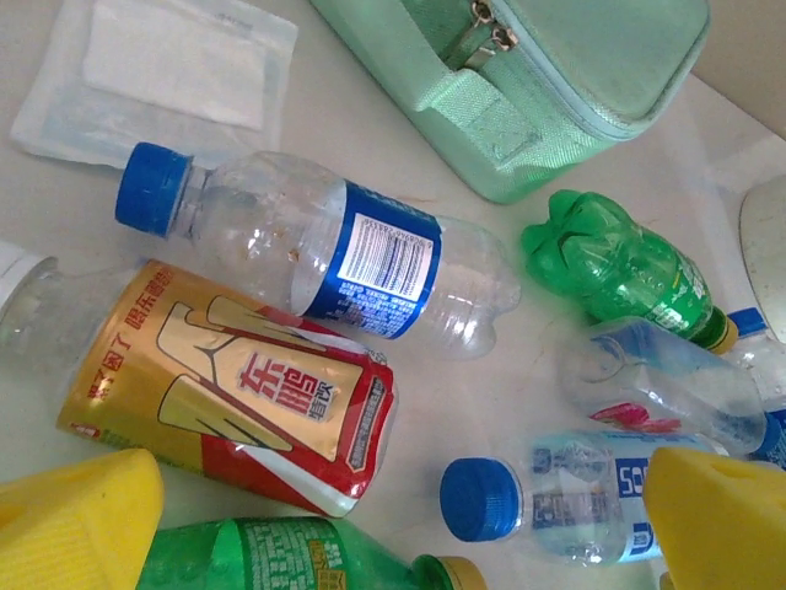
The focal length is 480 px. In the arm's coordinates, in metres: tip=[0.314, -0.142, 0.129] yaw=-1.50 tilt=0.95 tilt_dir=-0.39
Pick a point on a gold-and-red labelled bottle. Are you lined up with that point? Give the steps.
Gold-and-red labelled bottle: pixel (221, 381)
Where the gripper would land if lowered straight down: (295, 477)
Error right in the image ≈ -0.024 m
Error up in the image ≈ 0.025 m
Image right, in the arm's axes = (cos(yaw), sin(yaw)) = (cos(-1.50), sin(-1.50)) = (0.071, -0.997)
Image up, in the arm's axes = (-sin(yaw), cos(yaw)) = (0.997, 0.071)
Move = error right * image right + error up * image up = -0.024 * (0.071, -0.997) + 0.025 * (0.997, 0.071) = (0.023, 0.026) m
Target = tip + move = (0.314, -0.142) + (0.023, 0.026) = (0.337, -0.116) m
Distance to move = sqrt(0.023^2 + 0.026^2) = 0.035 m
Lined up (within 0.02 m)? 0.035 >= 0.02, so no
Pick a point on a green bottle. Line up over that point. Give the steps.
Green bottle: pixel (283, 553)
Where the gripper would land if lowered straight down: (295, 477)
Error right in the image ≈ 0.000 m
Error up in the image ≈ -0.021 m
Image right, in the arm's axes = (cos(yaw), sin(yaw)) = (cos(-1.50), sin(-1.50)) = (0.071, -0.997)
Image up, in the arm's axes = (-sin(yaw), cos(yaw)) = (0.997, 0.071)
Move = error right * image right + error up * image up = 0.000 * (0.071, -0.997) + (-0.021) * (0.997, 0.071) = (-0.021, -0.001) m
Target = tip + move = (0.314, -0.142) + (-0.021, -0.001) = (0.293, -0.143) m
Distance to move = sqrt((-0.021)^2 + (-0.001)^2) = 0.021 m
Already lined up (within 0.02 m)? 0.021 >= 0.02, so no
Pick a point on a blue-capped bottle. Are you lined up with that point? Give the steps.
Blue-capped bottle: pixel (553, 492)
Where the gripper would land if lowered straight down: (295, 477)
Error right in the image ≈ 0.114 m
Error up in the image ≈ -0.006 m
Image right, in the arm's axes = (cos(yaw), sin(yaw)) = (cos(-1.50), sin(-1.50)) = (0.071, -0.997)
Image up, in the arm's axes = (-sin(yaw), cos(yaw)) = (0.997, 0.071)
Move = error right * image right + error up * image up = 0.114 * (0.071, -0.997) + (-0.006) * (0.997, 0.071) = (0.002, -0.114) m
Target = tip + move = (0.314, -0.142) + (0.002, -0.114) = (0.316, -0.256) m
Distance to move = sqrt(0.002^2 + (-0.114)^2) = 0.114 m
Lined up (within 0.02 m)? 0.114 >= 0.02, so no
